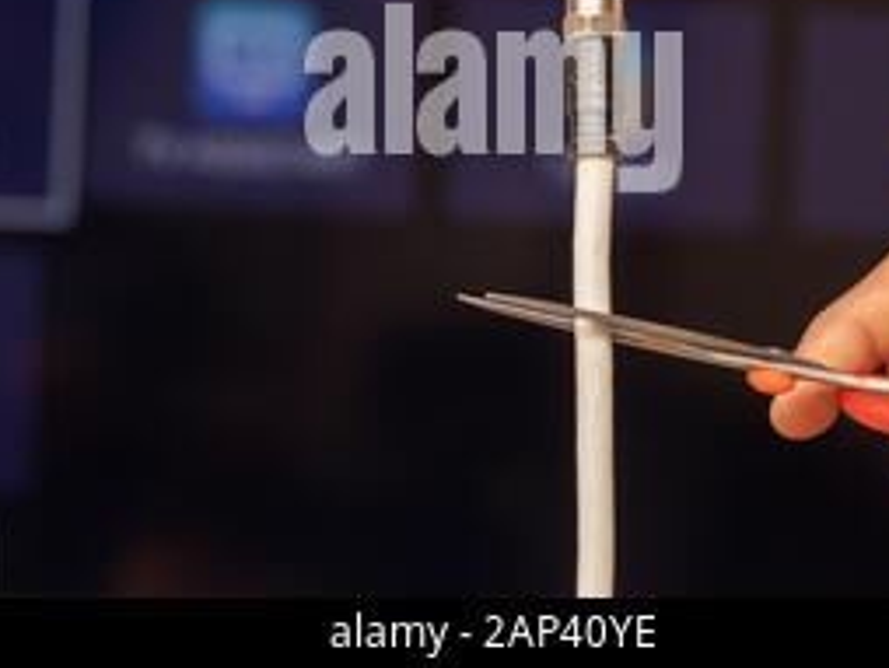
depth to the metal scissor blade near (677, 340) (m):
0.80
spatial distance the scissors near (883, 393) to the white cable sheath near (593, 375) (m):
0.08
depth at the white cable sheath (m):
0.76
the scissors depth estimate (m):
0.81
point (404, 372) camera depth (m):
1.04
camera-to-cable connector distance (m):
0.74
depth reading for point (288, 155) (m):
1.03
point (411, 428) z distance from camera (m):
1.04
